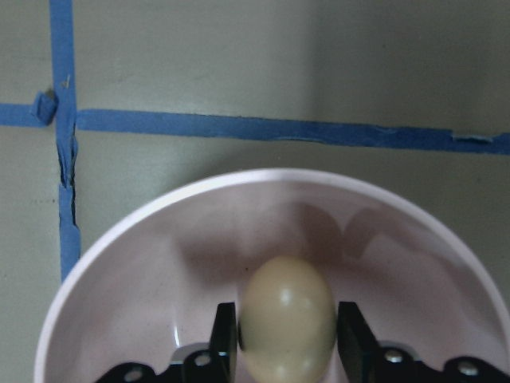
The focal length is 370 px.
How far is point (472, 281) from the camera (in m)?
0.11
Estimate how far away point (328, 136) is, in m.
0.17
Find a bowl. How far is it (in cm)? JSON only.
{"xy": [159, 254], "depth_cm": 15.3}
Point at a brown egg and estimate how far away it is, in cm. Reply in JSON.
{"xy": [287, 319], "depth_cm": 13.8}
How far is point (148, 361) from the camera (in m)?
0.16
